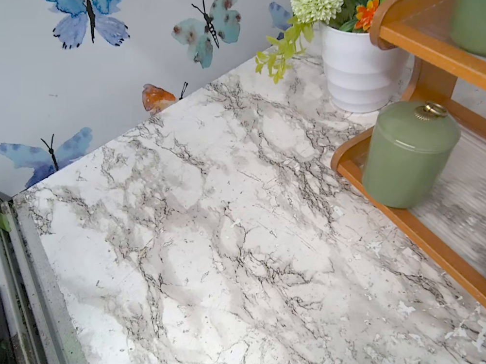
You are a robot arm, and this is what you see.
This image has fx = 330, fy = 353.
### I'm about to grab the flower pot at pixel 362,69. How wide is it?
That'd be about 98 millimetres.

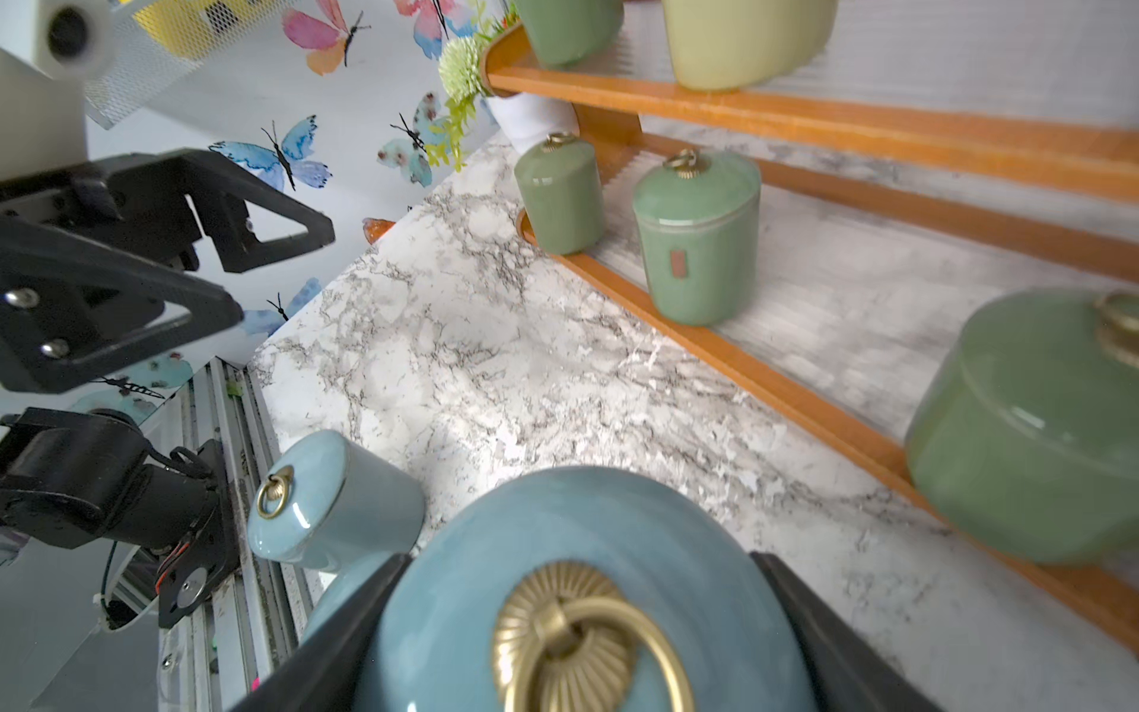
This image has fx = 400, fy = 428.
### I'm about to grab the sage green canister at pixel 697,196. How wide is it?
That'd be about 73 millimetres.

